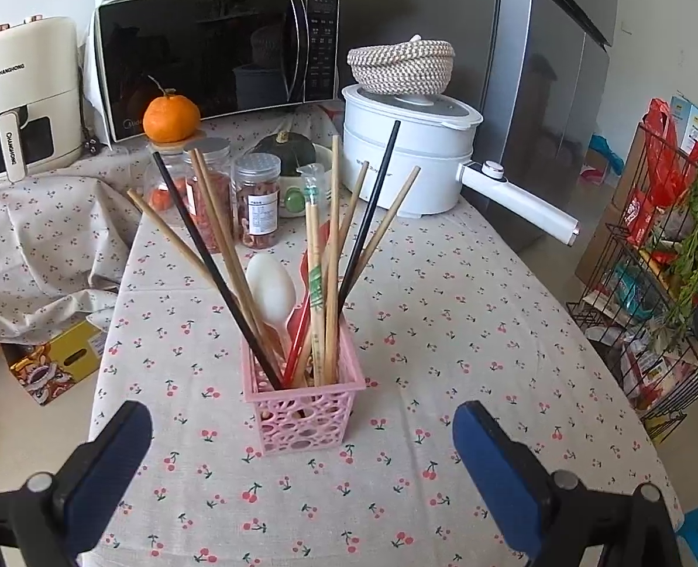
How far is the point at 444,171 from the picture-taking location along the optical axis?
1.723ft

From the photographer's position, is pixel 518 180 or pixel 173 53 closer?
pixel 173 53

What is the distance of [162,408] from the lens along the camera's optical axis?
0.284 m

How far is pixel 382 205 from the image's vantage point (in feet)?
1.873

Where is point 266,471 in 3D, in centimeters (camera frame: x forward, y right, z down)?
(25.8, -6.3, 15.3)

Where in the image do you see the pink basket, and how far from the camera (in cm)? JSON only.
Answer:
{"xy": [305, 403], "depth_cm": 22.5}

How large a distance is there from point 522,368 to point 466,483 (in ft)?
0.531

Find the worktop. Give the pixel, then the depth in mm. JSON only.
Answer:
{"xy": [375, 549], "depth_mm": 218}

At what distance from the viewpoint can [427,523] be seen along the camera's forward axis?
236mm

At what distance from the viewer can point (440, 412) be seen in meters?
0.321

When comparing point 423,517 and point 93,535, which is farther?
point 423,517

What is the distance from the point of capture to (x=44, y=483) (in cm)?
5.0

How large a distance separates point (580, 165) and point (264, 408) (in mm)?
1420

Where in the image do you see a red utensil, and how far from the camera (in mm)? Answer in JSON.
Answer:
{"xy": [297, 338], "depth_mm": 260}

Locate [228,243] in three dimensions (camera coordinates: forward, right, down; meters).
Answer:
(0.220, -0.076, -0.026)

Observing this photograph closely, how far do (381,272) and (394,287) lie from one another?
0.031 metres

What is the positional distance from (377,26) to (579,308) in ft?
2.494

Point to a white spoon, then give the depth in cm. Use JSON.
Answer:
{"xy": [270, 285], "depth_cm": 24.7}

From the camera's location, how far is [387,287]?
45.1 centimetres

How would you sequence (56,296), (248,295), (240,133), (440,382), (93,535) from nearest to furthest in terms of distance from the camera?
(93,535) < (248,295) < (440,382) < (56,296) < (240,133)

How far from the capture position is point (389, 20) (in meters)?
0.675
